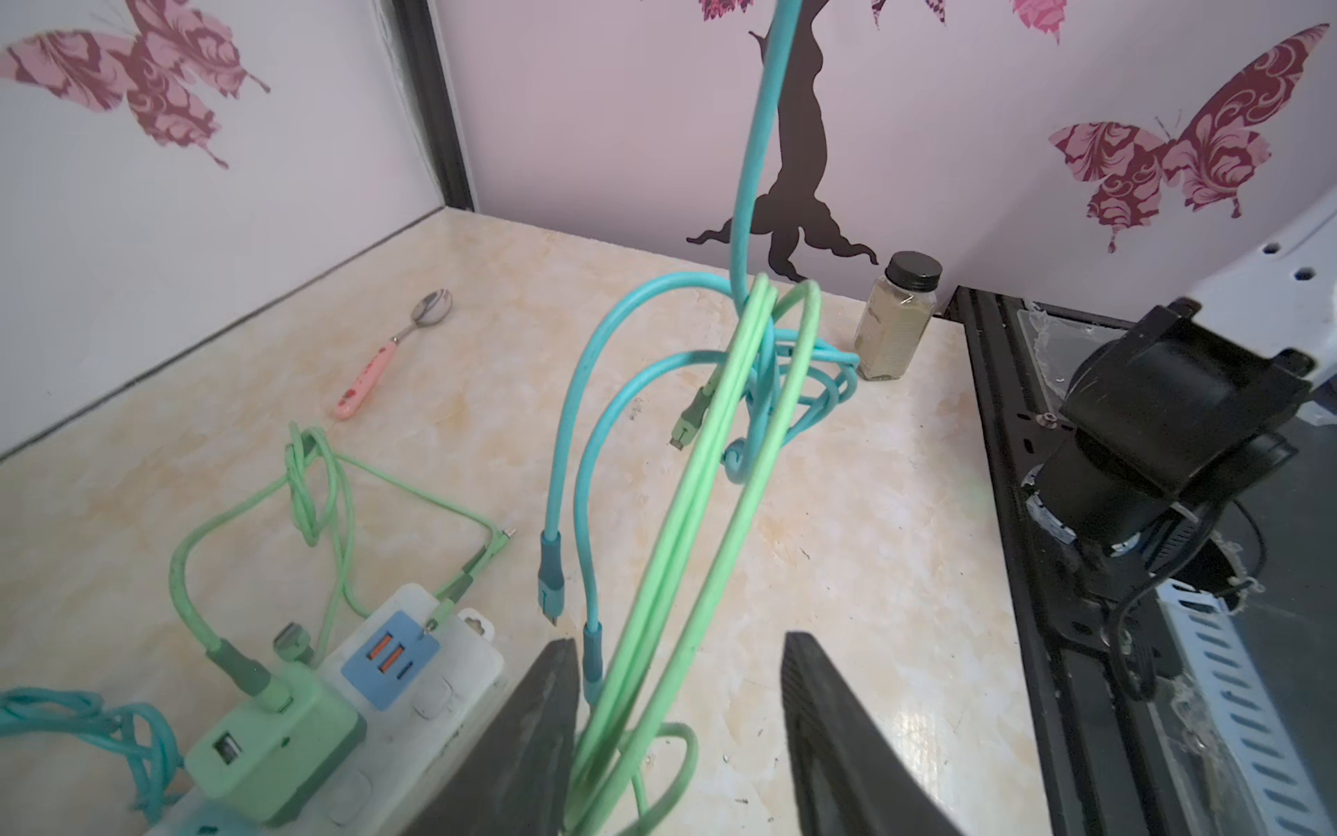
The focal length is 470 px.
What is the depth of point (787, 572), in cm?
31.8
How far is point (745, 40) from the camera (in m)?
0.53
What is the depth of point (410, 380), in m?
0.43
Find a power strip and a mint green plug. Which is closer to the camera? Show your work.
Power strip: at (411, 753), depth ≈ 20.9 cm
Mint green plug: at (262, 761), depth ≈ 17.1 cm
Depths: 17.1 < 20.9
Closer to the camera: mint green plug
